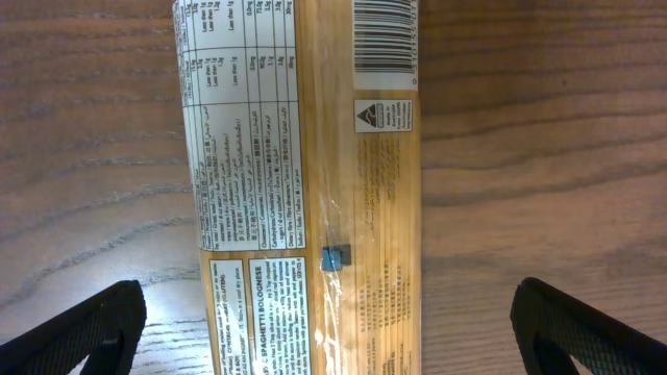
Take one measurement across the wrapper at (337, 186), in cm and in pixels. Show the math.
Real size ≈ 7.9 cm
Opposite edges: (193, 188), (418, 186)
Size in the image = √((418 - 193)² + (188 - 186)²) = 225 px
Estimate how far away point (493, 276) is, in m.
0.162
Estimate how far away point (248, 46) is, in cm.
10.3
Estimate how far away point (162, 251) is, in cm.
14.2
